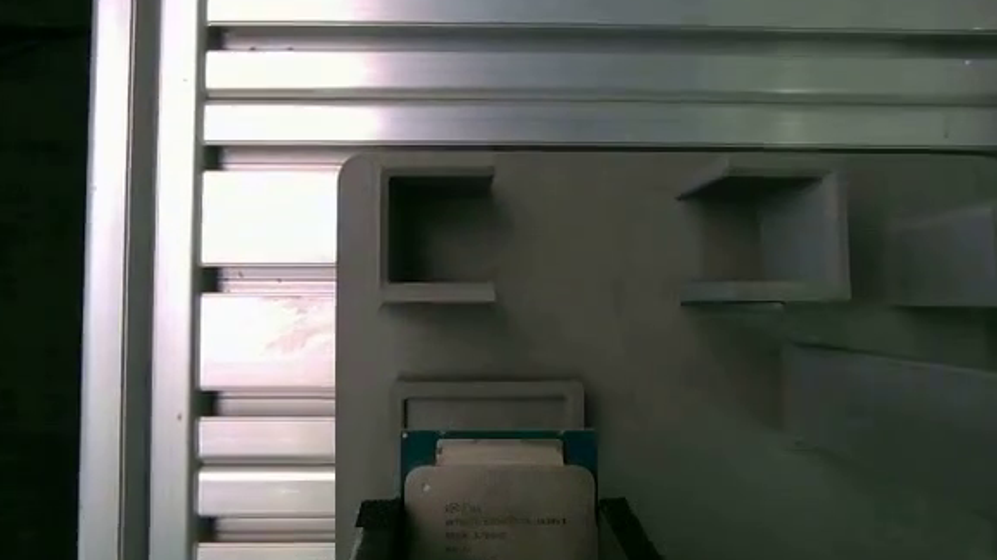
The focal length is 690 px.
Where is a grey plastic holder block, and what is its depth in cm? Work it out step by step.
Position in the image: (949, 258)
Edge pixels: (950, 211), (950, 306)
Apparent span = 306 - 211 = 95 px
Actual span ≈ 2.7 cm
Distance from the camera = focal length × actual span / apparent span = 690 × 2.7 / 95 = 19.6 cm
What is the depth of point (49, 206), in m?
1.06
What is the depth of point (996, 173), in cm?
22.5
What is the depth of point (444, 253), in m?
0.22
